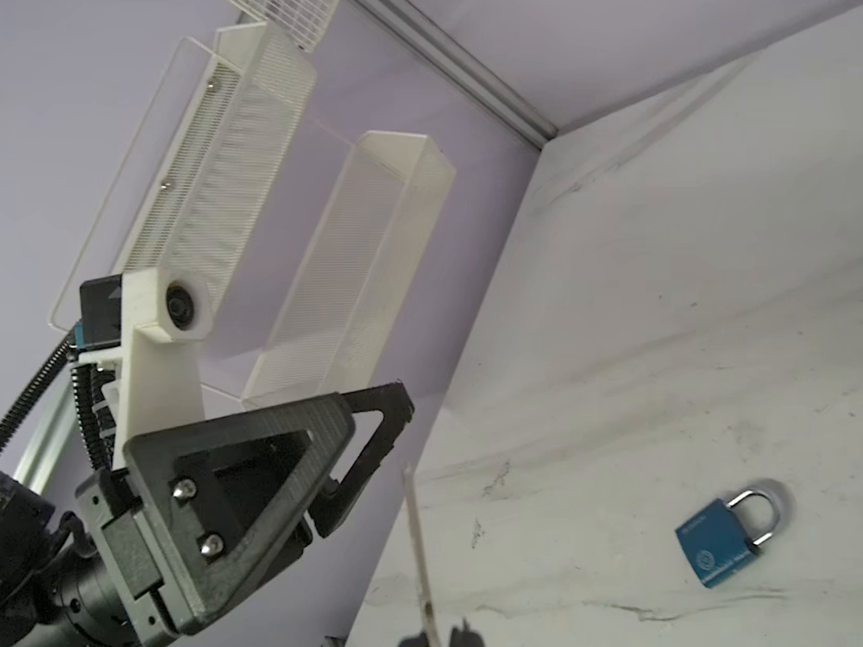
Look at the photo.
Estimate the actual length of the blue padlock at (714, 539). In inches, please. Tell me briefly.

The true length of the blue padlock at (714, 539), not its pixel size, is 2.5in.

